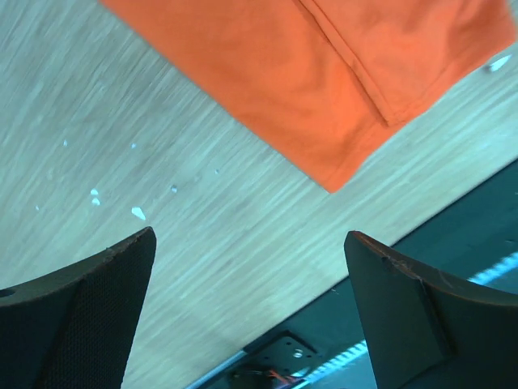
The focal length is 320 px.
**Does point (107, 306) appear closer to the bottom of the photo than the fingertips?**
Yes.

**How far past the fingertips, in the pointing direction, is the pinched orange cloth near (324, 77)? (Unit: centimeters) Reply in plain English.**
Approx. 15.6 cm.

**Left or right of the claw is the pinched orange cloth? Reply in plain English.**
Right, judging by the image.

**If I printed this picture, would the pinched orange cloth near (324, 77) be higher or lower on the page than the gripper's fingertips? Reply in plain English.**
The pinched orange cloth near (324, 77) is higher in the picture.

